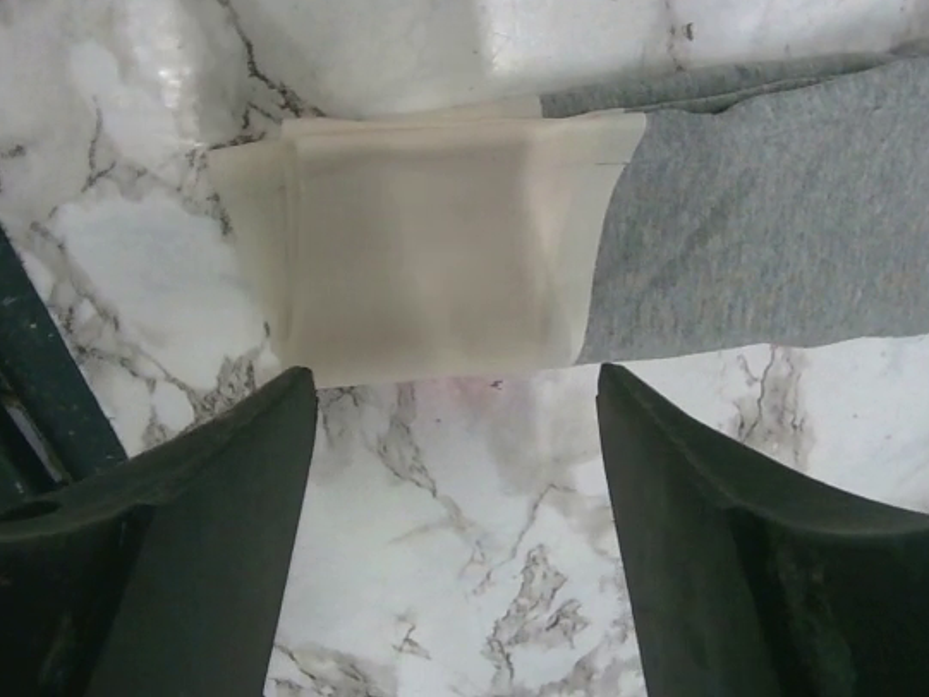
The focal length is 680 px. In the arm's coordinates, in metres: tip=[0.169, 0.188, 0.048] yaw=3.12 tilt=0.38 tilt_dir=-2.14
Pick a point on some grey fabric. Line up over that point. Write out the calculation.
Grey fabric: at (826, 200)
Where the gripper would land: (437, 308)
Error right in the picture ~ 0.103 m
Error up in the picture ~ 0.022 m
Picture right, in the arm's axes = (cos(yaw), sin(yaw)) = (cos(3.12), sin(3.12)) = (-1.000, 0.022)
Picture up, in the arm's axes = (-sin(yaw), cos(yaw)) = (-0.022, -1.000)
Move = error right * picture right + error up * picture up = 0.103 * (-1.000, 0.022) + 0.022 * (-0.022, -1.000) = (-0.103, -0.020) m
New position = tip + move = (0.169, 0.188) + (-0.103, -0.020) = (0.066, 0.168) m
Distance to move = sqrt((-0.103)**2 + (-0.020)**2) = 0.105 m
Lined up to begin with (within 0.02 m)? 0.105 >= 0.02, so no
